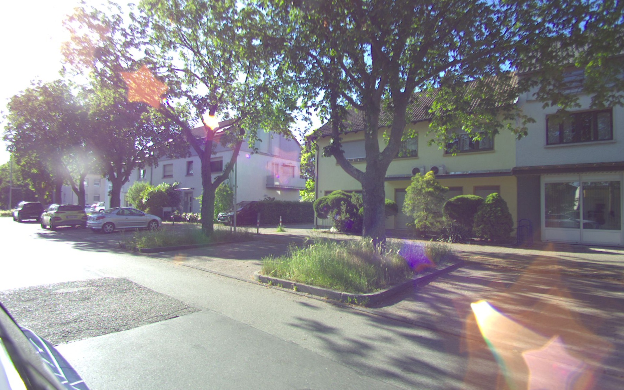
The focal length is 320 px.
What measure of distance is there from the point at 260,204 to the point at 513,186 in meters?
16.5

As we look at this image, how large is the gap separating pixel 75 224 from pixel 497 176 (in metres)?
23.0

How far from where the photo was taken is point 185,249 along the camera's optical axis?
11650mm

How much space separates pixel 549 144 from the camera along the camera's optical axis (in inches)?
555

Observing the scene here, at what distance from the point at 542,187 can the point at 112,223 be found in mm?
20824

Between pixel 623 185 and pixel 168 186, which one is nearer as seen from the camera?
pixel 623 185

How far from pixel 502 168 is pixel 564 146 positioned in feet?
7.83

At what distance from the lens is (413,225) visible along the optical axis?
14.7 m

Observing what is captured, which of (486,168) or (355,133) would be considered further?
(355,133)

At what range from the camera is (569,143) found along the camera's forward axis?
44.9 ft

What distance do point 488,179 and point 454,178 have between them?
169 centimetres

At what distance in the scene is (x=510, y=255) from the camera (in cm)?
1032

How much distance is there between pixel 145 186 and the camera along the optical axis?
1429 inches

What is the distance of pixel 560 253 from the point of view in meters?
11.1

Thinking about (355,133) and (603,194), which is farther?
(355,133)

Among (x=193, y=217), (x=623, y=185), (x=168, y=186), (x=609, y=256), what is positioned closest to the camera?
(x=609, y=256)

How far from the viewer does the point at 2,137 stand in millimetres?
23032

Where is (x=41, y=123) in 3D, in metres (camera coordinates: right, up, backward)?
(-17.87, 4.63, -21.78)

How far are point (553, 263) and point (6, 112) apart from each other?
36269 millimetres

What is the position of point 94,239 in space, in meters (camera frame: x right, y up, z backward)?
(-10.24, -2.13, -15.60)

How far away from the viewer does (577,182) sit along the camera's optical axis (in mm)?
13001

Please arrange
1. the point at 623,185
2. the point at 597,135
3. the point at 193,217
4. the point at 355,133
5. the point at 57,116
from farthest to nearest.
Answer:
the point at 193,217
the point at 57,116
the point at 355,133
the point at 597,135
the point at 623,185

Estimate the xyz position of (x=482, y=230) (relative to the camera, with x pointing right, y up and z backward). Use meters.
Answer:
(6.88, -1.39, -12.74)
